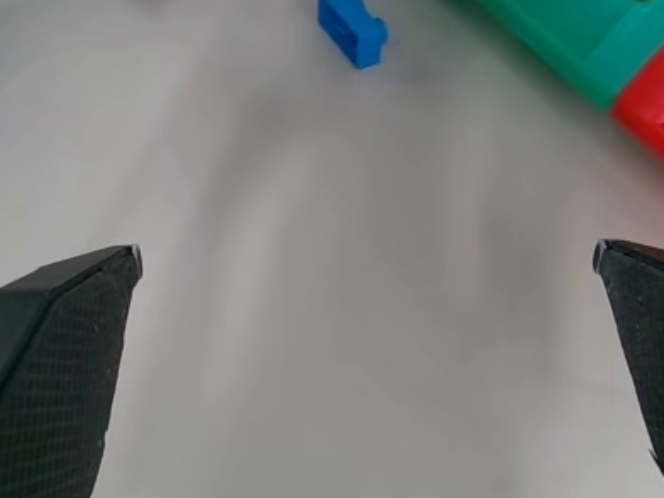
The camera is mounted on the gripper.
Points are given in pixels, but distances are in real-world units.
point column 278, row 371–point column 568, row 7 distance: 0.135 meters
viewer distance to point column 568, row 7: 0.195 meters
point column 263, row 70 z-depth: 0.229 meters
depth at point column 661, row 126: 0.174 meters
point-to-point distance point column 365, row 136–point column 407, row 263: 0.049 meters
